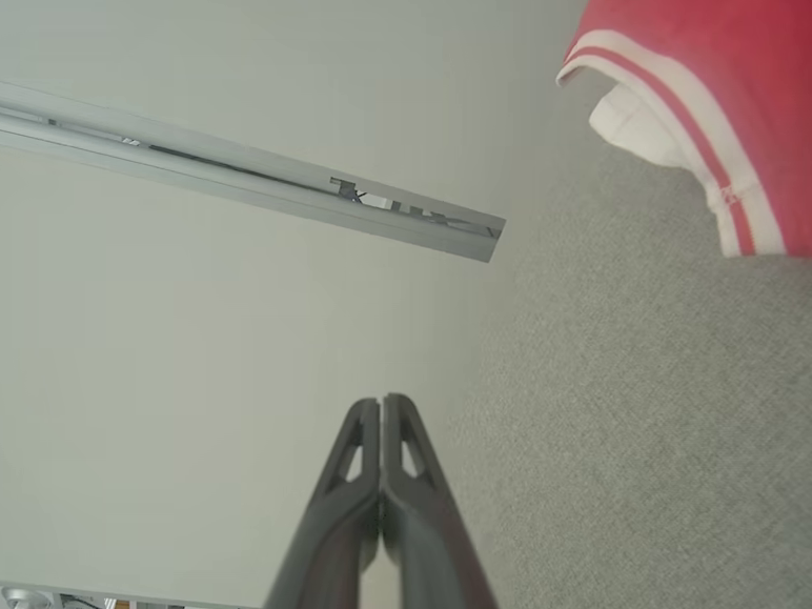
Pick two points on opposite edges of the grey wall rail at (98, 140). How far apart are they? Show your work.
True size ≈ 7.2 cm
Edge pixels: (93, 166), (106, 109)
Size in pixels = √((106 − 93)² + (166 − 109)²) = 58 px
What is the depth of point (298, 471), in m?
0.973
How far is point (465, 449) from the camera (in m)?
0.374
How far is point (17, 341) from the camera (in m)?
0.805
